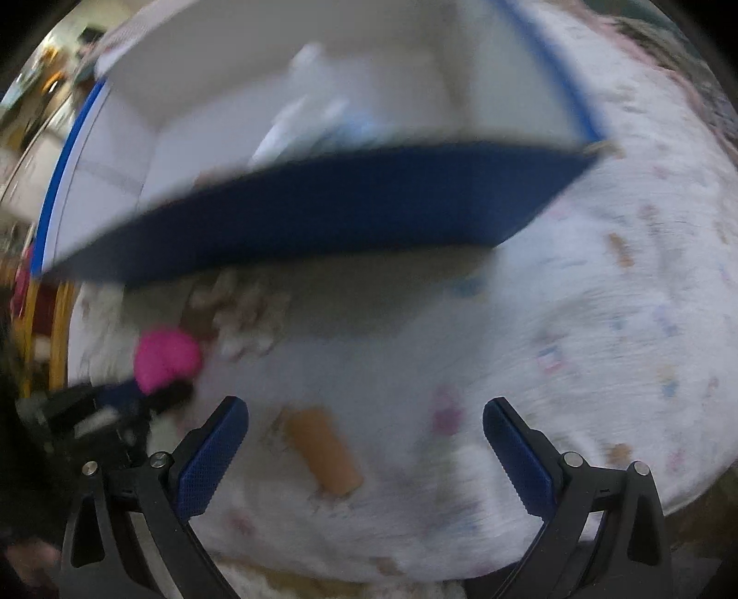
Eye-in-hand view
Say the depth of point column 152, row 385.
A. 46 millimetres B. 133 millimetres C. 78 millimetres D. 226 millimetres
B. 133 millimetres
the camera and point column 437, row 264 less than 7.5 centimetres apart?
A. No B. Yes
A. No
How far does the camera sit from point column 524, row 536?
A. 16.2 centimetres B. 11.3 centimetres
B. 11.3 centimetres
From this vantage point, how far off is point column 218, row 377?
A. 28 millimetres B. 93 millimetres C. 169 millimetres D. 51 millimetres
C. 169 millimetres
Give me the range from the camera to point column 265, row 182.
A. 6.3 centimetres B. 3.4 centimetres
A. 6.3 centimetres
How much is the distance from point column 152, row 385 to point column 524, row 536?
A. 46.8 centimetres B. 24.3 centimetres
B. 24.3 centimetres
